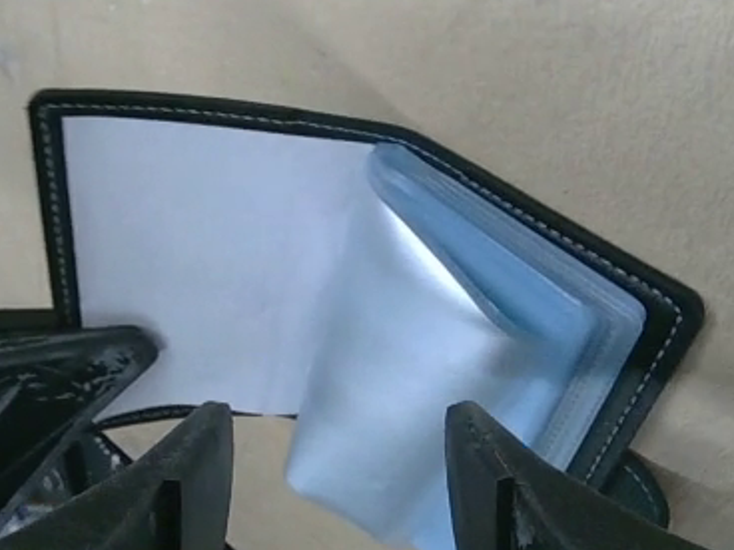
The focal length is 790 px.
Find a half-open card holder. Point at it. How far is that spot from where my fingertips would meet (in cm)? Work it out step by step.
Where the fingertips would meet: pixel (338, 414), depth ≈ 15.0 cm
Half-open card holder: pixel (328, 272), depth ≈ 19.6 cm
Ahead = object depth - fingertip depth = 19.6 - 15.0 = 4.6 cm
Right of the fingertips ≈ -0.3 cm
Down from the fingertips ≈ -3.1 cm
Straight-line distance = √(ahead² + right² + down²) = √(4.6² + (-0.3)² + (-3.1)²) = 5.6 cm
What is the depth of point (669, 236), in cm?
14.3
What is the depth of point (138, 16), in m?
0.236
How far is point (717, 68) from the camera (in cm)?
12.6
